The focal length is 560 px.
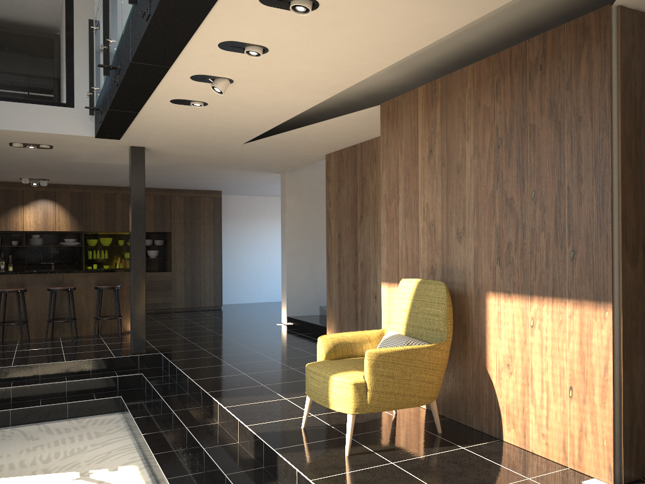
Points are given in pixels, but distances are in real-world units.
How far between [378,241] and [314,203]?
11.2ft

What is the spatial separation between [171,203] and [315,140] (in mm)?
6279

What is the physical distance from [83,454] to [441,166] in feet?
13.6

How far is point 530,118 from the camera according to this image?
363 cm

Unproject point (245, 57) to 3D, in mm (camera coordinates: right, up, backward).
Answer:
(-546, 1357, -3949)

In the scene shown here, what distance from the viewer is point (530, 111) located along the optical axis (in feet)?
11.9

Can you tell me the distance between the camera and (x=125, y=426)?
5966mm

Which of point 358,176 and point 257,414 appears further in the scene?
point 358,176

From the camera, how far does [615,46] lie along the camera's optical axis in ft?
10.3

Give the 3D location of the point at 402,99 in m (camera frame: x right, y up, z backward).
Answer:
(0.70, 1.32, -4.91)

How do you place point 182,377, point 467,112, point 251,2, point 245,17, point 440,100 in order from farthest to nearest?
point 182,377, point 440,100, point 467,112, point 245,17, point 251,2

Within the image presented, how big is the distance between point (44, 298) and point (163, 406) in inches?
158

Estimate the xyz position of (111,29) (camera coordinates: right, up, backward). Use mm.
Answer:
(-1722, 1795, -4553)

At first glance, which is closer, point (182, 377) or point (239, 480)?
point (239, 480)

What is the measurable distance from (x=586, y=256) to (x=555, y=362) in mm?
695

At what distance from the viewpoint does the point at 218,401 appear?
4.92m

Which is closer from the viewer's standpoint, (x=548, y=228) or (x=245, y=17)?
(x=245, y=17)

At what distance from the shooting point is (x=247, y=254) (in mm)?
14000

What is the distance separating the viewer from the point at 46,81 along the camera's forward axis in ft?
87.2

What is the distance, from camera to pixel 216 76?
14.3 ft

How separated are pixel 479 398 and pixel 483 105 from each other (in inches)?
83.4

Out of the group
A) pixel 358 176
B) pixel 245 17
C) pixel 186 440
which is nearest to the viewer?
pixel 245 17

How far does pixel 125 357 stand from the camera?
7059 mm
